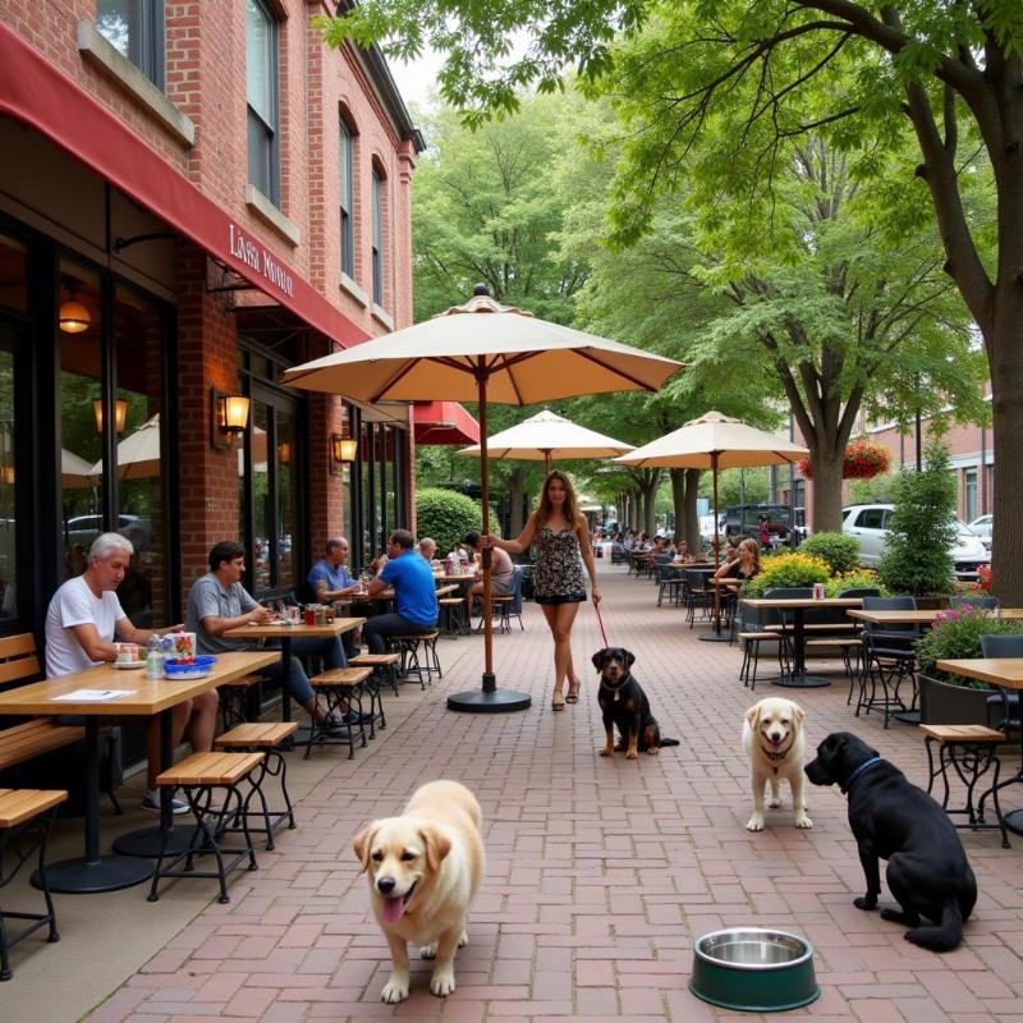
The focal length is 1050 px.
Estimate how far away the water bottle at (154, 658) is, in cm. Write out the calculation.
Opposite edges: (154, 633), (154, 679)
Real size ≈ 23.9 cm
Size in the image = 679 − 633 = 46 px
Depth = focal length × real size ÷ size in the image = 1050 × 23.9 ÷ 46 = 545.5 cm
